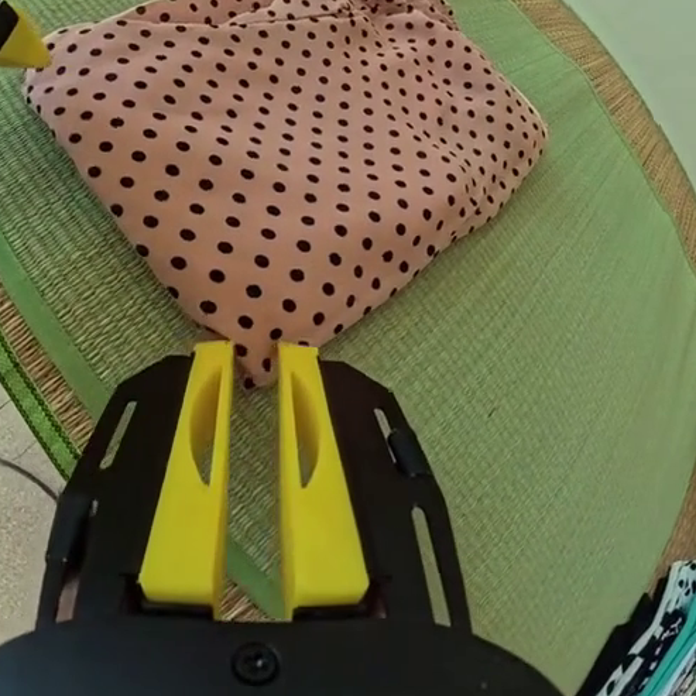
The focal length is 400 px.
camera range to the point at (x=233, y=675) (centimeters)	4.0
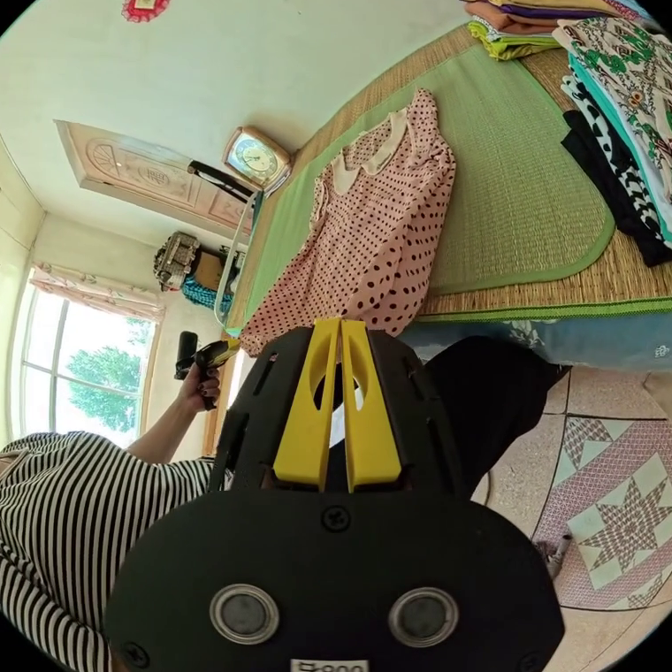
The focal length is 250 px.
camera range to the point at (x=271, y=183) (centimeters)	122.9
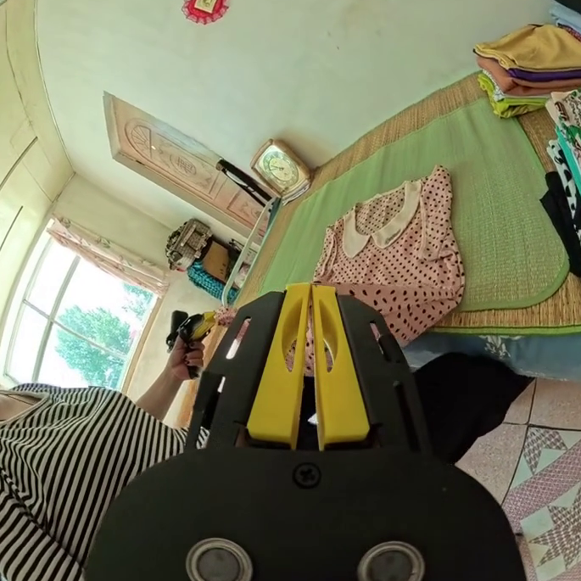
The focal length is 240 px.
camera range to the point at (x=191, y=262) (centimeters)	261.7
